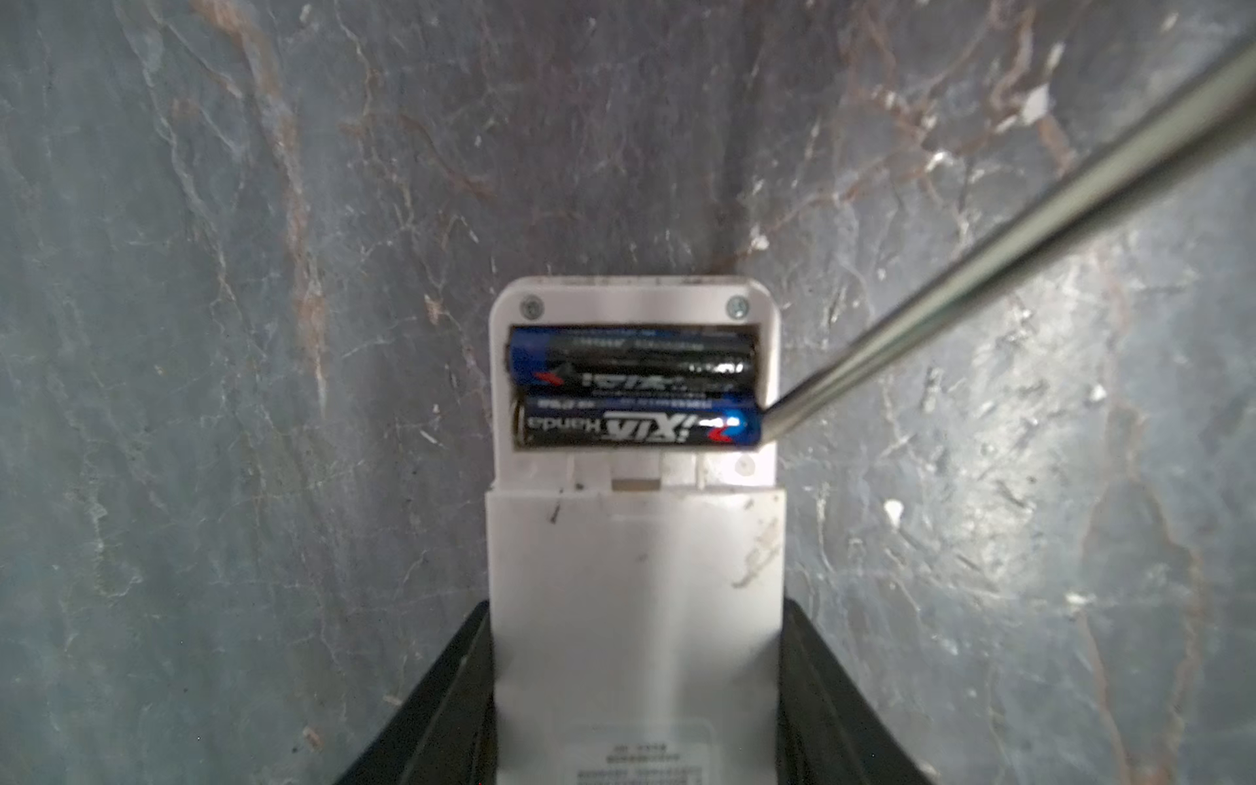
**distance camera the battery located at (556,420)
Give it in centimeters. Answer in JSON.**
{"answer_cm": 7.9}

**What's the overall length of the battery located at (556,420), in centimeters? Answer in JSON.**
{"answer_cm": 4.4}

